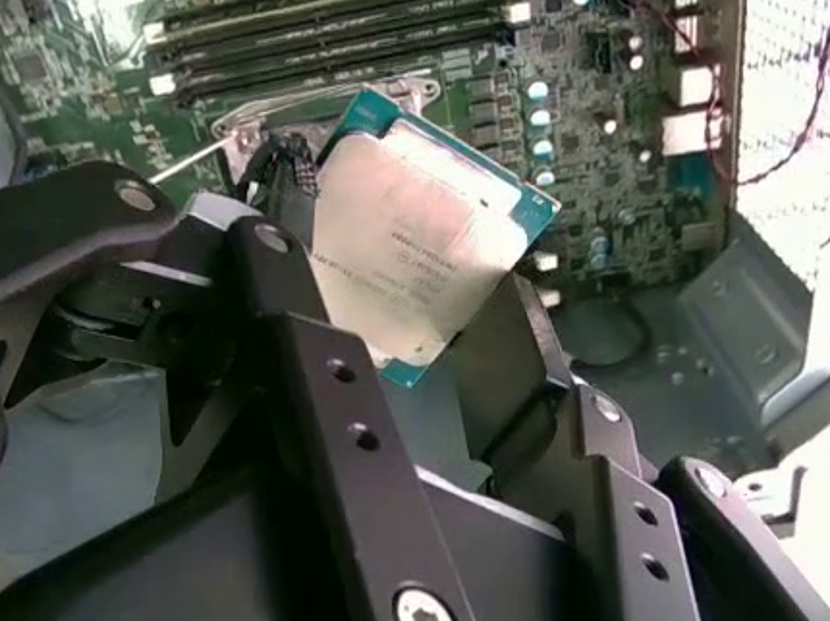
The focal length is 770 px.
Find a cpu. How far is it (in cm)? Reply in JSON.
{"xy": [419, 245], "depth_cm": 15.3}
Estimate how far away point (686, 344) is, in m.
0.32
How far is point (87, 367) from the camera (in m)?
0.10
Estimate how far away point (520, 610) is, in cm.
8.0
